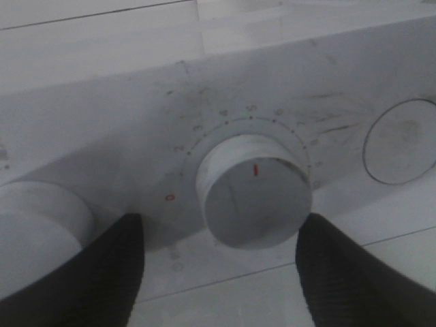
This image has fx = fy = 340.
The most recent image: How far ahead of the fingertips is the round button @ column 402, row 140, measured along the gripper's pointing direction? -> 2.0 centimetres
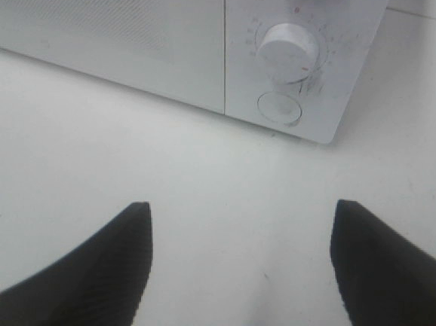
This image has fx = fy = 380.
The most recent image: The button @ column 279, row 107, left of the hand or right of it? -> Right
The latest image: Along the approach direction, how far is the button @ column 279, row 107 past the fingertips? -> 18.1 centimetres
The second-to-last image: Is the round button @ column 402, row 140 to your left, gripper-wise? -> No
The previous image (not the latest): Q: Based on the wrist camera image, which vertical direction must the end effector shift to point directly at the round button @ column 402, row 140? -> Up
